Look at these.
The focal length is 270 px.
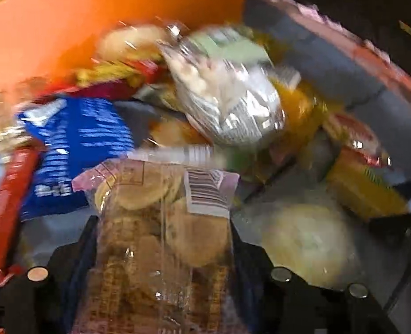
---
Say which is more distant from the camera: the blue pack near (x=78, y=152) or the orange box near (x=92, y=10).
the orange box
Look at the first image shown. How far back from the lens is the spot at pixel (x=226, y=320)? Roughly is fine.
8 centimetres
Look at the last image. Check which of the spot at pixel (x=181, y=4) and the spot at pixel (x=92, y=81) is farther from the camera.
the spot at pixel (x=181, y=4)
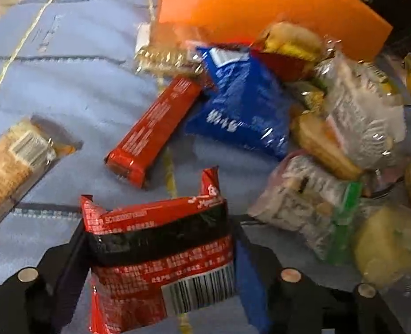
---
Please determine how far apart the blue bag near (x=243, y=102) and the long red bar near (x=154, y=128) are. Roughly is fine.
7 centimetres
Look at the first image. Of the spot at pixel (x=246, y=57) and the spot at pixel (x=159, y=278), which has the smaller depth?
the spot at pixel (x=159, y=278)
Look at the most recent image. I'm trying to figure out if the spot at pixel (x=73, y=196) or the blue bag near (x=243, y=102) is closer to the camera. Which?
the spot at pixel (x=73, y=196)
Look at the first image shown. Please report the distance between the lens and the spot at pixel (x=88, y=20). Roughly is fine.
24 centimetres
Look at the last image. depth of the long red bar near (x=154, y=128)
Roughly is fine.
19 centimetres
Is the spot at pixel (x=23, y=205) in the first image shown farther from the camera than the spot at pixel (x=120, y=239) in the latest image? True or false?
true
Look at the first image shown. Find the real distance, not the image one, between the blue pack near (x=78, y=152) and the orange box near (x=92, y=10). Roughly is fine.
17 centimetres
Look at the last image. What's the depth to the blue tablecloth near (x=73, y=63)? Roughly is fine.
23 centimetres
